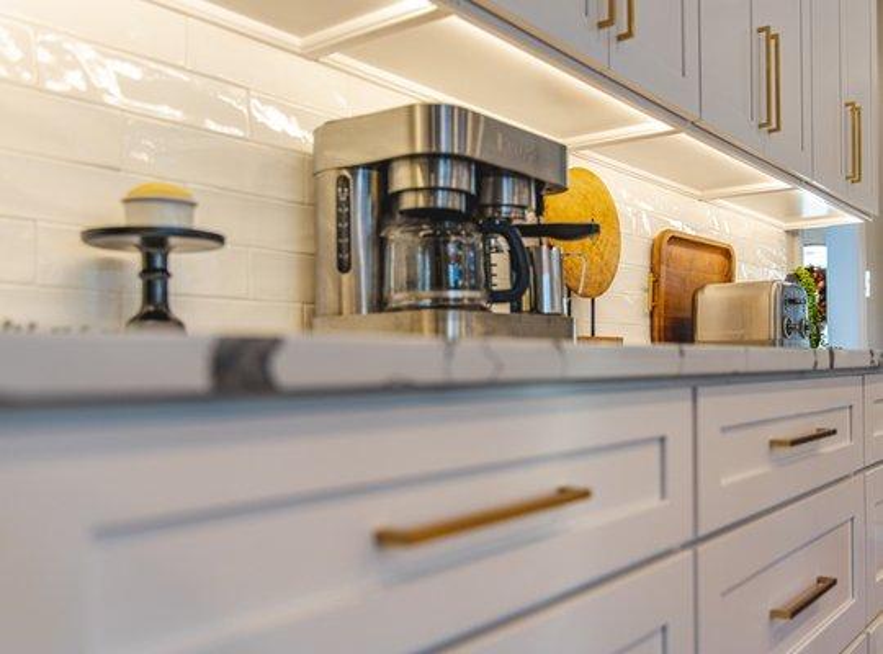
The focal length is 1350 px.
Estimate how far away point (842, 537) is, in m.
2.091
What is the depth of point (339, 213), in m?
1.906
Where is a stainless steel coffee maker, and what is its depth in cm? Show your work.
Pixel: (432, 223)
Endpoints: (318, 210), (540, 232)
Span in pixels = √((540 - 318)² + (232 - 210)²) = 223 px
Actual span ≈ 31.5 cm
Distance = focal length × actual span / span in pixels = 1350 × 31.5 / 223 = 190.7 cm
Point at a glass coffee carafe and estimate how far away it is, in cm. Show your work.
Pixel: (447, 262)
Endpoints: (385, 260), (527, 265)
Span in pixels = √((527 - 385)² + (265 - 260)²) = 142 px
Actual span ≈ 19.7 cm
Distance = focal length × actual span / span in pixels = 1350 × 19.7 / 142 = 187.3 cm
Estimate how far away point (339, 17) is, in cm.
187.4
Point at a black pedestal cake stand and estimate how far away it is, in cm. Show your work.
Pixel: (154, 264)
Endpoints: (144, 228), (170, 329)
Span in pixels = √((170 - 144)² + (329 - 228)²) = 104 px
Actual span ≈ 12.9 cm
Distance = focal length × actual span / span in pixels = 1350 × 12.9 / 104 = 167.5 cm
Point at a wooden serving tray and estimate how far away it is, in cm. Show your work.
Pixel: (684, 280)
Endpoints: (656, 342), (702, 237)
Span in pixels = √((702 - 656)² + (342 - 237)²) = 115 px
Actual span ≈ 24.8 cm
Distance = focal length × actual span / span in pixels = 1350 × 24.8 / 115 = 291.1 cm
